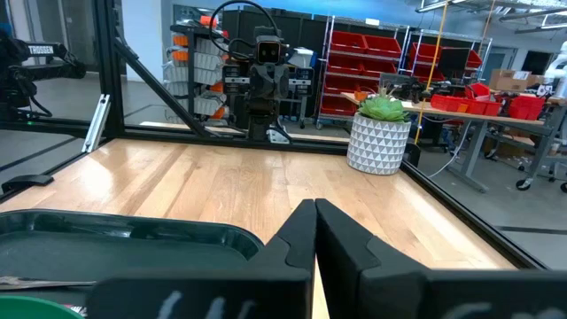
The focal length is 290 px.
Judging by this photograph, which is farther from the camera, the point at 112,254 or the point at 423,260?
the point at 423,260

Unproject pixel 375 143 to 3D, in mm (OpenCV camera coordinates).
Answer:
(198, -35, 628)

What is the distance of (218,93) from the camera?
110.65 inches

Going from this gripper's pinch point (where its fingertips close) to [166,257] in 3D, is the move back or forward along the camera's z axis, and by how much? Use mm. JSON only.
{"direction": "forward", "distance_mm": 221}

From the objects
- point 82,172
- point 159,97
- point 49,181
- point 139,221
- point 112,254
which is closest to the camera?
point 112,254

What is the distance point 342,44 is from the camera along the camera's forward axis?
12.091 ft

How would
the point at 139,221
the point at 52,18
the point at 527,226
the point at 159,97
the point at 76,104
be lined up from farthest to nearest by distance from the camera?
the point at 52,18, the point at 76,104, the point at 527,226, the point at 159,97, the point at 139,221

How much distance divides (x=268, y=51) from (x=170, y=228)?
0.385 meters

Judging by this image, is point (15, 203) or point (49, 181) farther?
point (49, 181)

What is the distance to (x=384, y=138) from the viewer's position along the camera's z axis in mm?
619

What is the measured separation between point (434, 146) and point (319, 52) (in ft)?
6.550

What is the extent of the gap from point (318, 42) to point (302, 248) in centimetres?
415.5

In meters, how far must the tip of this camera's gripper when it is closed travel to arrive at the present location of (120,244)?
0.321

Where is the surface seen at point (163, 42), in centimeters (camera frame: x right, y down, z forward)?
(-195.8, -188.9, 459.7)

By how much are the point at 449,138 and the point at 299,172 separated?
3.583 m

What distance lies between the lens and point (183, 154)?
0.647 meters

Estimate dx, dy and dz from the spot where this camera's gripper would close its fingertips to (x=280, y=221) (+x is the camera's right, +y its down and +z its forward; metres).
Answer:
(-0.017, 0.074, 0.319)

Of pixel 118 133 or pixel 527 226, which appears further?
pixel 527 226

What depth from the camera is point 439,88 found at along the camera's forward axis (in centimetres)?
291.7

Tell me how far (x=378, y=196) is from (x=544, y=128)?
3.004 metres

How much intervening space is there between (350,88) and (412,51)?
905mm

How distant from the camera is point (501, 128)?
360.6 centimetres

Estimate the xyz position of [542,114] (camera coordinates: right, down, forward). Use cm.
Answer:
(237.1, -41.6, 260.8)

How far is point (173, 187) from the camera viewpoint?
0.497 metres

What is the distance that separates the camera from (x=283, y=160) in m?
0.677

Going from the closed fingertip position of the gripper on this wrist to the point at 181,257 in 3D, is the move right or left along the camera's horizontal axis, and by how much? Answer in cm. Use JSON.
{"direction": "left", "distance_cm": 13.1}

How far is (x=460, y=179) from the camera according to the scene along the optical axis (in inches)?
116.71
